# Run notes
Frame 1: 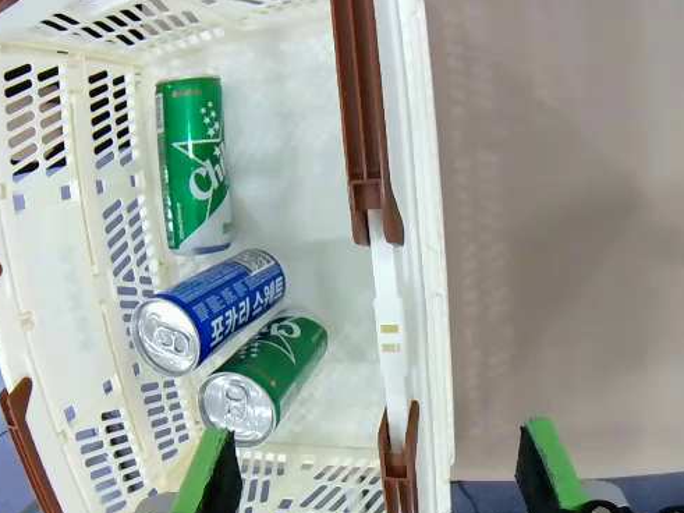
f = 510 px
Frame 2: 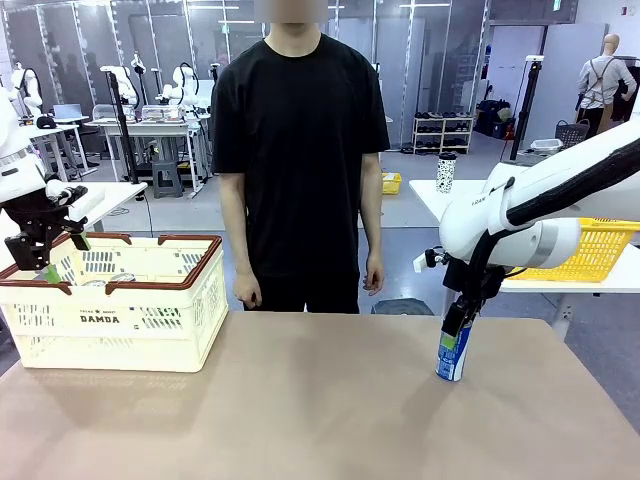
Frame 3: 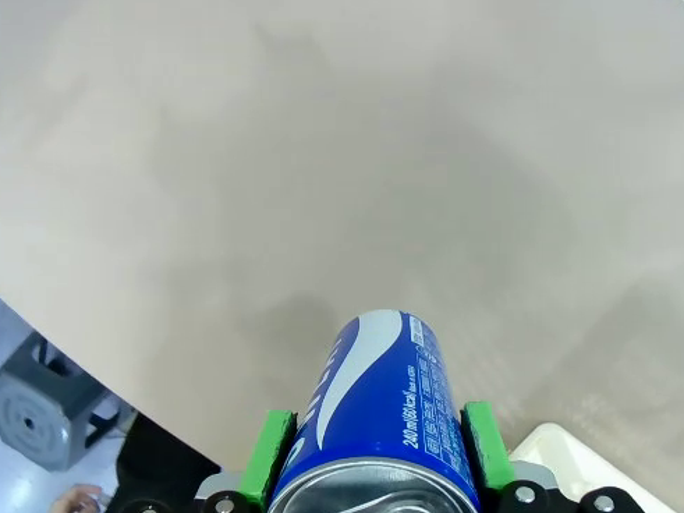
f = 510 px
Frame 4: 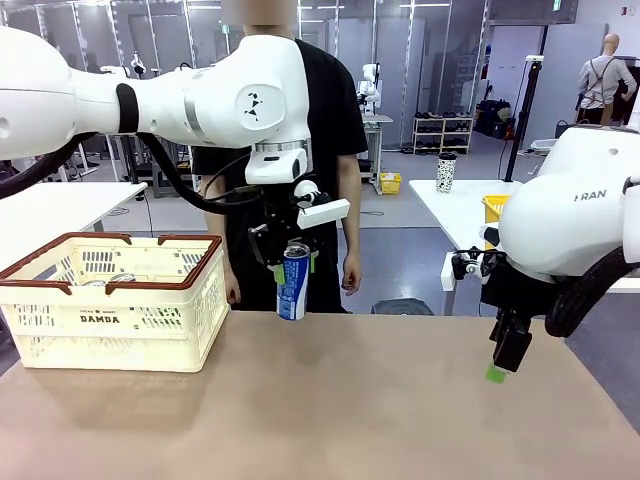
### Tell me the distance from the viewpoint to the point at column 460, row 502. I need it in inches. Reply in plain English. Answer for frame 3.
The estimated depth of the point at column 460, row 502 from the camera is 3.8 inches.

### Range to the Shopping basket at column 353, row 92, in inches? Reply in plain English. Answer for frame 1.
The depth of the Shopping basket at column 353, row 92 is 6.2 inches.

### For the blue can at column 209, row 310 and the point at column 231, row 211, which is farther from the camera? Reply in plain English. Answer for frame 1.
Given the blue can at column 209, row 310 and the point at column 231, row 211, the farther one from the lens is the point at column 231, row 211.

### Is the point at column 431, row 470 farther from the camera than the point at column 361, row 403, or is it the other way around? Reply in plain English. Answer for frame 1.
Measured from the camera, the farther of the point at column 431, row 470 and the point at column 361, row 403 is the point at column 361, row 403.

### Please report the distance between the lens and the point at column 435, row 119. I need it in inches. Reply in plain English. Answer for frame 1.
The point at column 435, row 119 sits 13.7 inches from the camera.

